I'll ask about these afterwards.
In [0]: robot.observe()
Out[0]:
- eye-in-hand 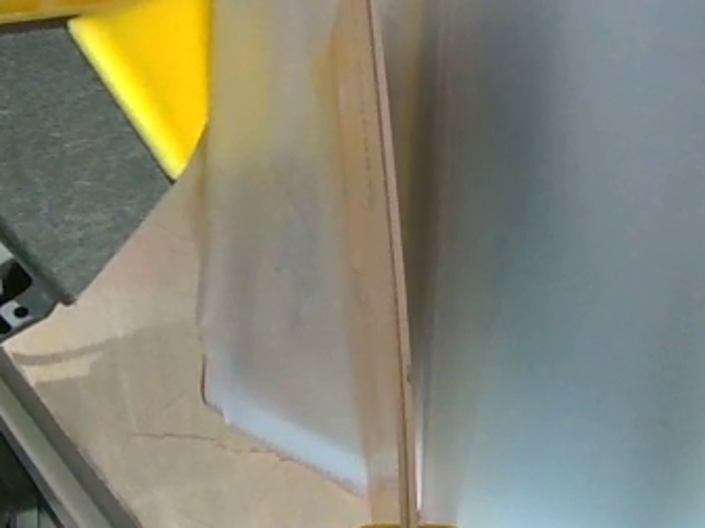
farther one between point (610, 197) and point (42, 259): point (42, 259)
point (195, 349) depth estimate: 0.215 m
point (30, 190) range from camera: 0.155 m
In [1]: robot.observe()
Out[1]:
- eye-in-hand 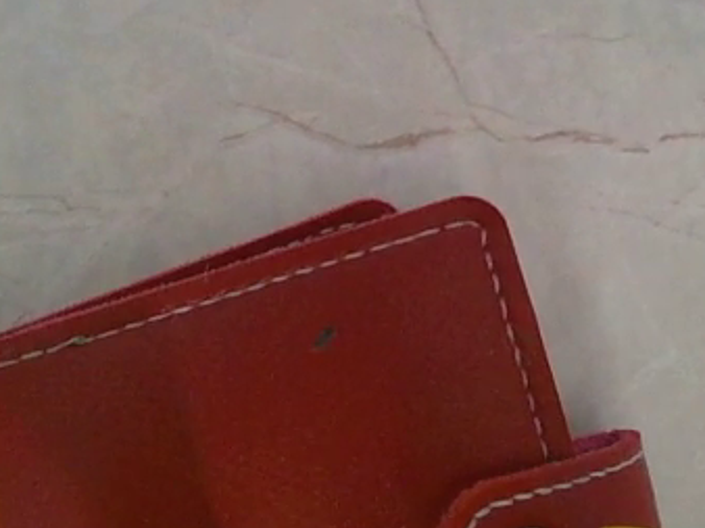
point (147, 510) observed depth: 0.096 m
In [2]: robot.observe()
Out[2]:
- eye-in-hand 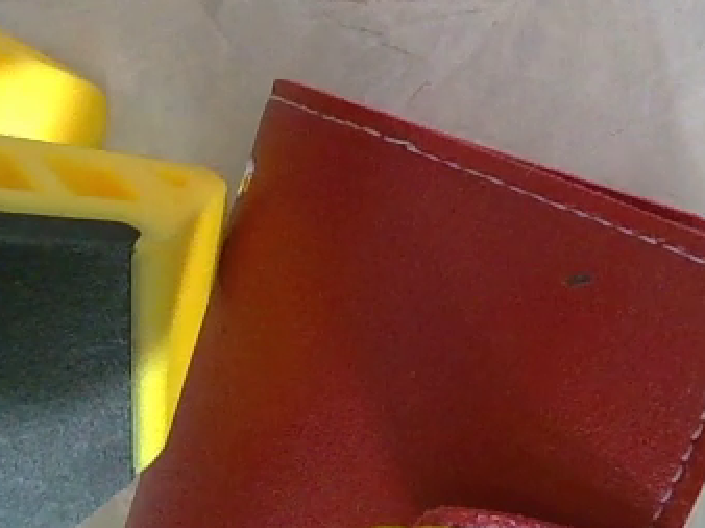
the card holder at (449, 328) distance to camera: 0.108 m
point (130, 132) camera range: 0.146 m
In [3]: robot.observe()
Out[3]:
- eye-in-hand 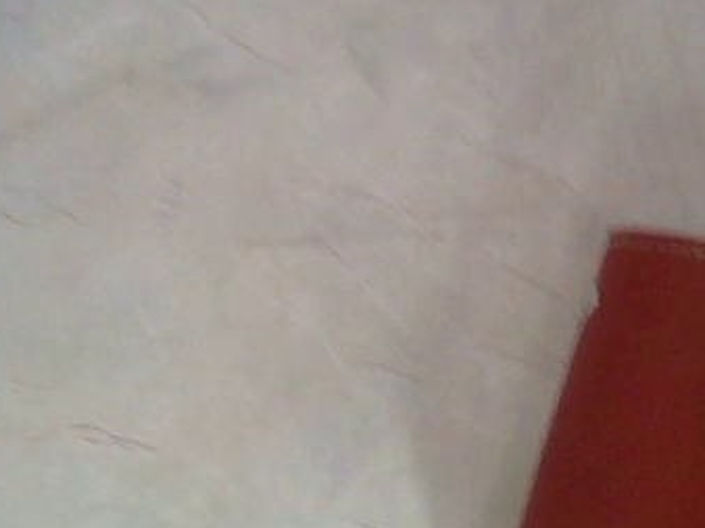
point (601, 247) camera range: 0.184 m
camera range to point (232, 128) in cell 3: 0.243 m
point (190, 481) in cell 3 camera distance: 0.224 m
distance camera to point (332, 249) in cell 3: 0.218 m
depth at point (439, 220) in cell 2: 0.110 m
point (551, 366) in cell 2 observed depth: 0.102 m
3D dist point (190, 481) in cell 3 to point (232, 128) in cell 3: 0.101 m
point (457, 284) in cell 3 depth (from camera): 0.199 m
